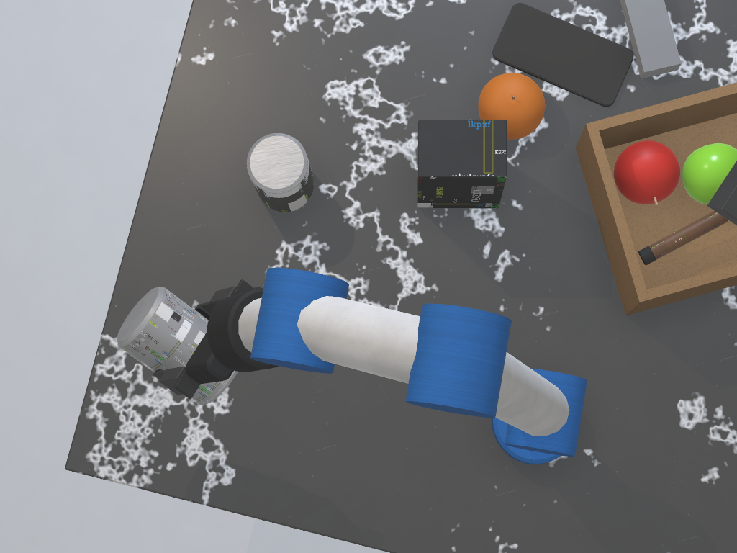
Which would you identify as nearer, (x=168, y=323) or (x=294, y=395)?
(x=168, y=323)

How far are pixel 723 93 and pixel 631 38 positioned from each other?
0.168 meters

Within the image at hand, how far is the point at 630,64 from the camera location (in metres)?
1.937

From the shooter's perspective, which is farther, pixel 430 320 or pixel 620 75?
pixel 620 75

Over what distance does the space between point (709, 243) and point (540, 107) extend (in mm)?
246

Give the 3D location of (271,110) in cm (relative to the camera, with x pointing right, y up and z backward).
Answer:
(-11.1, 19.1, -194.8)

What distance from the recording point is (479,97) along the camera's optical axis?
6.241 ft

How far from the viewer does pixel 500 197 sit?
73.21 inches

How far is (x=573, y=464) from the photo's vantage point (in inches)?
74.11

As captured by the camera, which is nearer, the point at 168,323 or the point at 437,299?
the point at 168,323

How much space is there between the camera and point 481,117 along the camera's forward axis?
1.897m

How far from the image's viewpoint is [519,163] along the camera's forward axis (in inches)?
76.05

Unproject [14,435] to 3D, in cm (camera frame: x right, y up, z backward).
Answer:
(-55.3, -24.9, -264.4)

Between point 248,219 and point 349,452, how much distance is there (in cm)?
28.9

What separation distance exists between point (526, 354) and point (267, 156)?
14.50 inches

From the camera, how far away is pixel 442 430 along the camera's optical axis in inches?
74.47

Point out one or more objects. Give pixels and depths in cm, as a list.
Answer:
- can (281,172): 181.3 cm
- phone (563,55): 194.0 cm

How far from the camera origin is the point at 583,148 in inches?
73.93
